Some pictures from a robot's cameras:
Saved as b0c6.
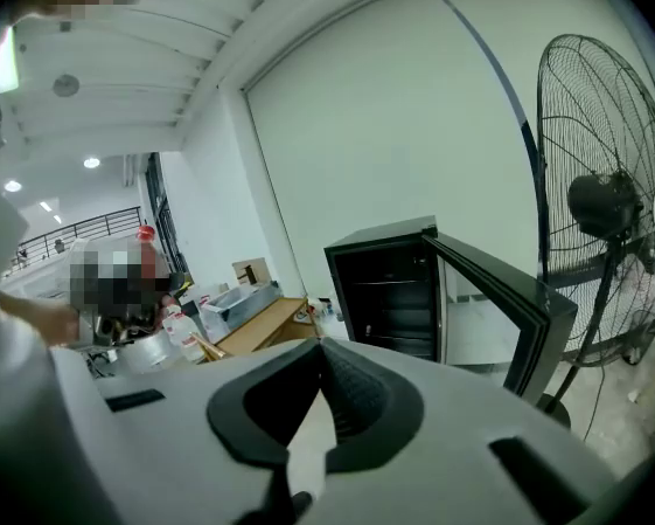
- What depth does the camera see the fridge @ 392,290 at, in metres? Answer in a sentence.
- From the lens, the fridge @ 392,290 is about 0.829 m away.
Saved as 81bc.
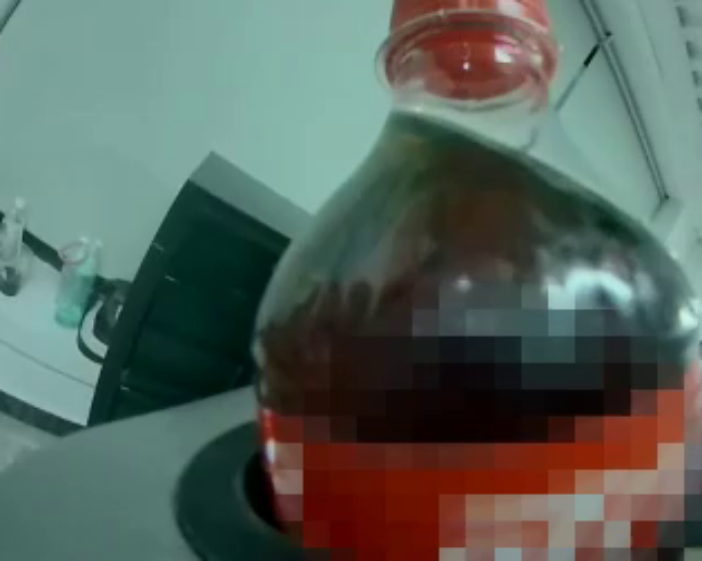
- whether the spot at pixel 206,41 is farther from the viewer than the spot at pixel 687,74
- No.
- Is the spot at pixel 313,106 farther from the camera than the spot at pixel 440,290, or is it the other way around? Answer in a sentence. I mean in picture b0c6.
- Checking the spot at pixel 313,106 against the spot at pixel 440,290, the farther from the camera turns out to be the spot at pixel 313,106.
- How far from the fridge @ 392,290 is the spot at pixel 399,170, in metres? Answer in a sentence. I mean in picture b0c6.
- The spot at pixel 399,170 and the fridge @ 392,290 are 0.670 m apart.
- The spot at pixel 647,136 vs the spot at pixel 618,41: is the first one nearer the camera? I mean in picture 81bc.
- No.
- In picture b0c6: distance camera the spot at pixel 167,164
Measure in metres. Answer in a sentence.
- The spot at pixel 167,164 appears at a camera distance of 1.980 m.
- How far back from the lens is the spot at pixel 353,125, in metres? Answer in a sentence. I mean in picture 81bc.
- The photo places the spot at pixel 353,125 at a depth of 1.053 m.
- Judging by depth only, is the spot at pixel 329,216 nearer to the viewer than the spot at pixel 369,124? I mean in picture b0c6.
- No.
